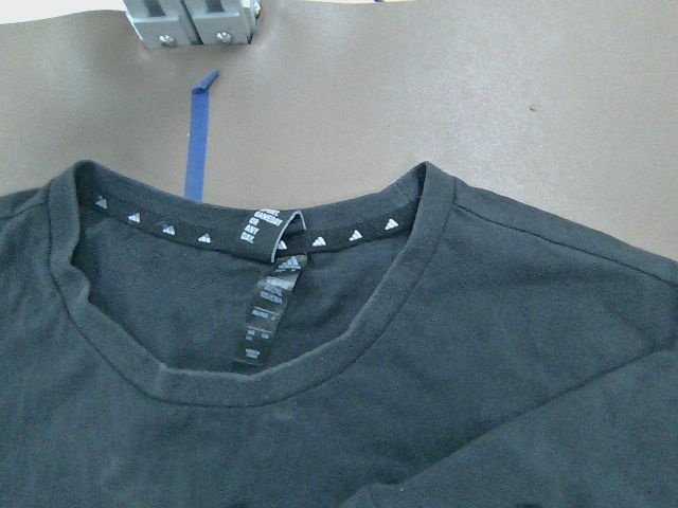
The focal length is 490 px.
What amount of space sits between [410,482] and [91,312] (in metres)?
0.172

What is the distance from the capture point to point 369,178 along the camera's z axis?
0.859 feet

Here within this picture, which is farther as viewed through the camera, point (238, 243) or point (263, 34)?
point (263, 34)

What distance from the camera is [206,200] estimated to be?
261 mm

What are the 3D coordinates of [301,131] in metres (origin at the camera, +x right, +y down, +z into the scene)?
(-0.022, -0.067, 0.271)

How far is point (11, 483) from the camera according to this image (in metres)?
0.221

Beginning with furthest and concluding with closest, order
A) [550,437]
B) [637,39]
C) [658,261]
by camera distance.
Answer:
[637,39], [658,261], [550,437]

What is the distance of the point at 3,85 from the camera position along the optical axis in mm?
287

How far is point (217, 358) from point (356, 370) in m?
0.067

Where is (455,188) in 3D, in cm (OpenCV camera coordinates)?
(5.8, -3.2, 25.0)

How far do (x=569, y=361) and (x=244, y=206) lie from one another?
0.178 meters

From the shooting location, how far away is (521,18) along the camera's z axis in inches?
11.28

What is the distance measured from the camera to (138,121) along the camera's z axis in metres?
0.276

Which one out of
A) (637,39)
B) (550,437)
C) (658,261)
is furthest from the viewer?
(637,39)

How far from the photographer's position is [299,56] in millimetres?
284

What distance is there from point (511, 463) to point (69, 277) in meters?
0.231

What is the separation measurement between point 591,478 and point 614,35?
0.785ft

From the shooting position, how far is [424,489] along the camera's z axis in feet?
0.704

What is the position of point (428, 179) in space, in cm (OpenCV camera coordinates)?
(4.5, -3.7, 24.8)

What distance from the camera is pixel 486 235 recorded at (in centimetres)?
24.6

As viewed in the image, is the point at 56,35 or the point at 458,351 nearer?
the point at 458,351

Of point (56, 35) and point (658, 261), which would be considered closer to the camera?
point (658, 261)

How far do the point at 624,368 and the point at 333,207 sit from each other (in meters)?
0.158
